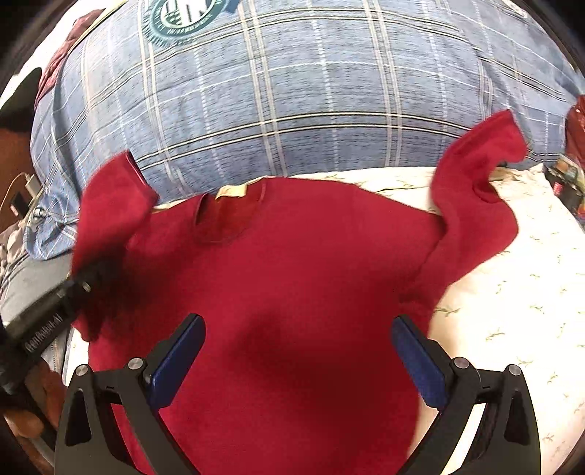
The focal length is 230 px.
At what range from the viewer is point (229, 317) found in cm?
17.6

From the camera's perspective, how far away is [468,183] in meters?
0.227

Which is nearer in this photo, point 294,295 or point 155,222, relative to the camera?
point 294,295

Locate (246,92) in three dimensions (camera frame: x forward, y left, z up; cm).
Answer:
(22.3, 6.2, 19.4)

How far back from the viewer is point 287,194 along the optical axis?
25.3 centimetres

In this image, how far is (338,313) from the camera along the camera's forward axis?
0.161m

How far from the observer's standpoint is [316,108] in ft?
0.761

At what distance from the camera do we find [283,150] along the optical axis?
0.265 meters

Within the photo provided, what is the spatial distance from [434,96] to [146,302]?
16.90 inches

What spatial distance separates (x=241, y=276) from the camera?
19.9 centimetres

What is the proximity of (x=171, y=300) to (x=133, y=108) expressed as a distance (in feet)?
0.939

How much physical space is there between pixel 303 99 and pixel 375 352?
0.271 m

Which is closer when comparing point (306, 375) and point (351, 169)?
point (306, 375)

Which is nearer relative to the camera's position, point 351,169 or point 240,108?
point 240,108

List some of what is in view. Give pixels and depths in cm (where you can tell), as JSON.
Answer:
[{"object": "large blue plaid pillow", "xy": [292, 91], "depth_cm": 22.1}, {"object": "charger", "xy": [33, 185]}, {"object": "white patterned sheet", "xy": [512, 292]}, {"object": "red short-sleeved shirt", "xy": [292, 277], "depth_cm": 18.8}, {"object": "round green emblem", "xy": [182, 14]}]

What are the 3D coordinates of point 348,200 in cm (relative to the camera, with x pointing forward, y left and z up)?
(23.2, -5.5, 5.3)

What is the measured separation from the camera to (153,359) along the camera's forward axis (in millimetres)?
67

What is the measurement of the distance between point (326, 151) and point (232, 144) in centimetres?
12.1
